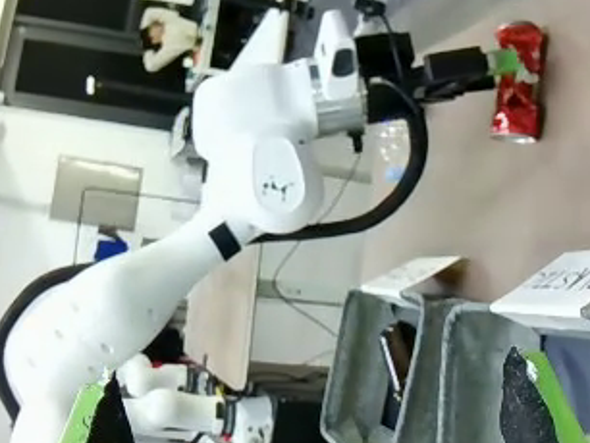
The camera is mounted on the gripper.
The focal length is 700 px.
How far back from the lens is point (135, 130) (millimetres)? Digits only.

6034

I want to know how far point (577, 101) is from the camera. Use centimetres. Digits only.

67.9

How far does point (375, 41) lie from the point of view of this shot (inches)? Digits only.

28.0

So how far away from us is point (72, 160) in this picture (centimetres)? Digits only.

580.4

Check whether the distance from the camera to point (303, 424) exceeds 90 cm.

yes

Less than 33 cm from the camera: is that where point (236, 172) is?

no

